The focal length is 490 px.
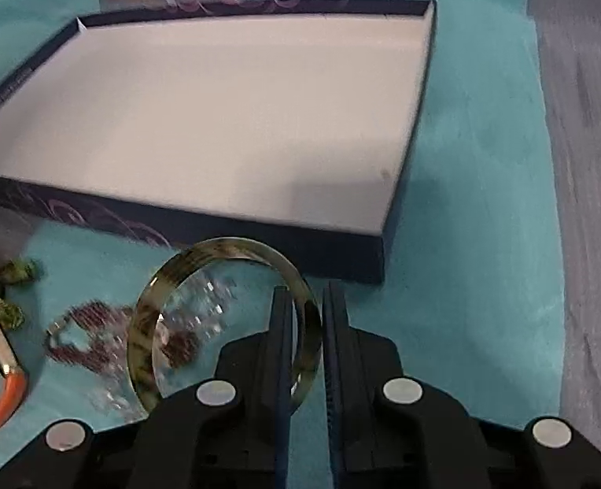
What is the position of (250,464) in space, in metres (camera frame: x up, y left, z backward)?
(-0.035, 0.008, -0.070)

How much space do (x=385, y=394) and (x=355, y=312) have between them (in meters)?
0.099

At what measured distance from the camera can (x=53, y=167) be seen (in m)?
0.267

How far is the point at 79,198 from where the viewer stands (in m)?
0.205

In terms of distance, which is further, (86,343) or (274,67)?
(274,67)

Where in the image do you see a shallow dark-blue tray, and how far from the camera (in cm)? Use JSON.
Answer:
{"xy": [174, 222], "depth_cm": 19.3}

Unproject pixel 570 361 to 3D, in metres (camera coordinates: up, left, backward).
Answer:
(-0.044, -0.095, -0.149)

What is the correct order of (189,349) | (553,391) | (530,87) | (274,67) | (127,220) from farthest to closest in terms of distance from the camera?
(274,67) → (530,87) → (127,220) → (189,349) → (553,391)

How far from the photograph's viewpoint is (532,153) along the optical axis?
21.0cm

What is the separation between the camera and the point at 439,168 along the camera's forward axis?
0.216 m

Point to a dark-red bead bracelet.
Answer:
(79,329)

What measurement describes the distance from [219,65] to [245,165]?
4.09 inches

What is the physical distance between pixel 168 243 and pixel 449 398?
6.19 inches

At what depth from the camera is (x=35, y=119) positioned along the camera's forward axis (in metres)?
0.309

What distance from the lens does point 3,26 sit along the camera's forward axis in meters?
0.493

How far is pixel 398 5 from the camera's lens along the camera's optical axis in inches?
10.64

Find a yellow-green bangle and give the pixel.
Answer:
[148, 329]

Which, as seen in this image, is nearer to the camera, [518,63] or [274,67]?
[518,63]

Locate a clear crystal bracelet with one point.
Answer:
(214, 294)

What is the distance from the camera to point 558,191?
193mm

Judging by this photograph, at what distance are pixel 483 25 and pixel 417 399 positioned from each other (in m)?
0.280
